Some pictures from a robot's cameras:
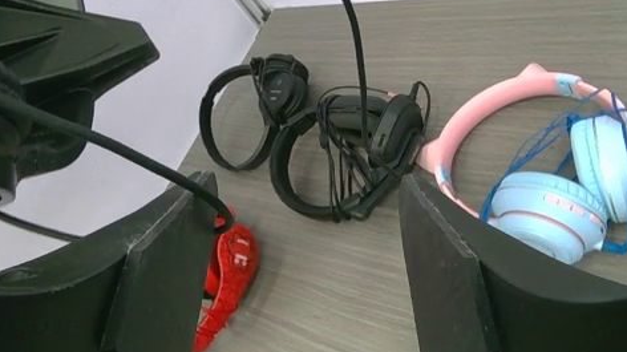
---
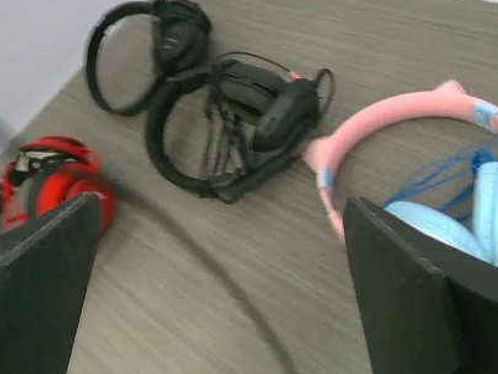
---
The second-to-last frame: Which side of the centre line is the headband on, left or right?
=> Right.
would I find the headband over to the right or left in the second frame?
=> Right.
